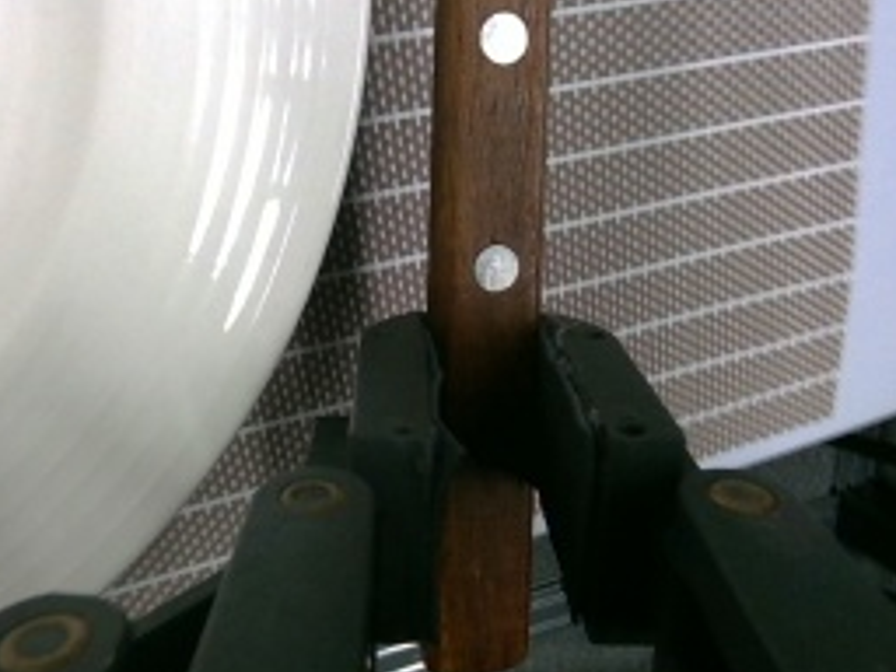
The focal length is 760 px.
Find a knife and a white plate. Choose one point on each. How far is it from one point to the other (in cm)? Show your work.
Knife: pixel (491, 78), depth ≈ 8.9 cm
White plate: pixel (15, 106), depth ≈ 9.6 cm
Offset across the image ≈ 6.0 cm
Depth offset = 9.6 − 8.9 = 0.7 cm
Total distance = √(offset across the image² + depth offset²) = √(6.0² + 0.7²) = 6.0 cm
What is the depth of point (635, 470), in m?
0.073
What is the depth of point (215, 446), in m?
0.101
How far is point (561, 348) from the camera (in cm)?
9.2
